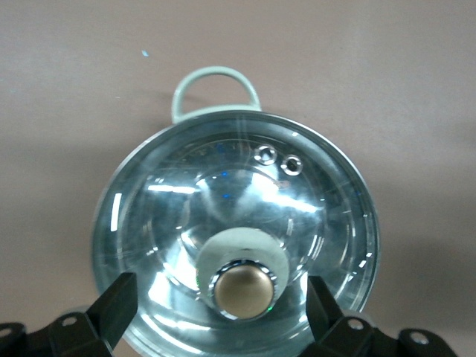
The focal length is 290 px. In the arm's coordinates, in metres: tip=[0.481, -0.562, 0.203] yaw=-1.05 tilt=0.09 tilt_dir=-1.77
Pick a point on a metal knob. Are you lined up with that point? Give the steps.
Metal knob: pixel (242, 291)
Where the gripper would land: (222, 275)
Offset right in the picture ≈ 0.013 m
Offset up in the picture ≈ -0.012 m
Picture right, in the arm's axes = (cos(yaw), sin(yaw)) = (cos(-1.05), sin(-1.05)) = (0.498, -0.867)
Picture up, in the arm's axes = (-sin(yaw), cos(yaw)) = (0.867, 0.498)
Move = offset right × picture right + offset up × picture up = 0.013 × (0.498, -0.867) + (-0.012) × (0.867, 0.498) = (-0.004, -0.017) m
New position = tip + move = (0.481, -0.562) + (-0.004, -0.017) = (0.477, -0.579) m
Distance to move = √((-0.004)² + (-0.017)²) = 0.017 m
Lined up (within 0.02 m)? 0.017 < 0.02, so yes
